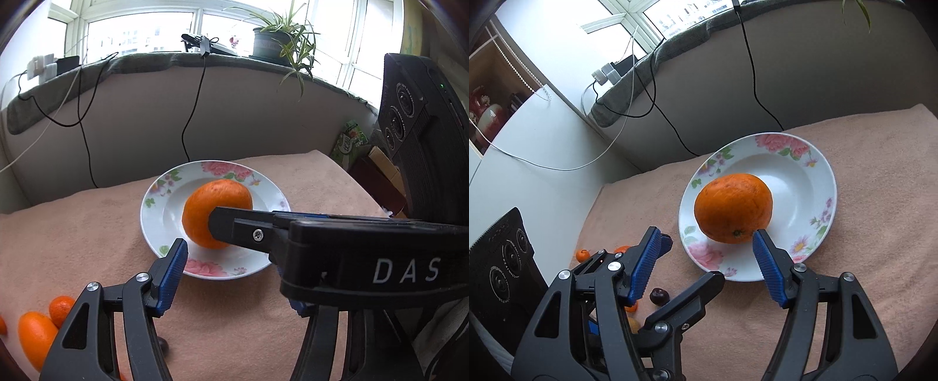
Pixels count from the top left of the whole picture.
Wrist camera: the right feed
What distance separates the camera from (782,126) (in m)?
0.38

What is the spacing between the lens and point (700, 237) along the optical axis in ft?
0.65

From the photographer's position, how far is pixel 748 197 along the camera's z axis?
14.5cm

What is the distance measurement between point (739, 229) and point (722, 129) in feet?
1.06

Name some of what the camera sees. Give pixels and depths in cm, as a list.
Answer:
- flowered plate [824, 175]: 14.7 cm
- large orange [732, 207]: 14.5 cm

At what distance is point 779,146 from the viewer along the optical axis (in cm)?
20.4

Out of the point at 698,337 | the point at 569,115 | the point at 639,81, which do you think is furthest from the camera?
the point at 569,115

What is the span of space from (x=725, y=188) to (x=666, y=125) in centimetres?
34.7

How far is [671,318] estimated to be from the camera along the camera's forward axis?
76 millimetres

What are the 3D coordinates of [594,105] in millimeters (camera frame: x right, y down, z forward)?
(-320, -235, 419)

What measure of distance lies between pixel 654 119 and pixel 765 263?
43.5 centimetres

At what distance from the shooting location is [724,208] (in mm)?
146

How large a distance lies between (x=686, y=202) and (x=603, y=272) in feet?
0.54

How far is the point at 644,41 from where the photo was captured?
79.0 centimetres

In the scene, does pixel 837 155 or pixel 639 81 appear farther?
pixel 639 81

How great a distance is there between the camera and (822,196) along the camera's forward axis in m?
0.14

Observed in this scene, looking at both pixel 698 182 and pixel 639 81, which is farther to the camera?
pixel 639 81

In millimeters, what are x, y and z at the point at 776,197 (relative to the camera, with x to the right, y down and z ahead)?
(81, 14, 192)
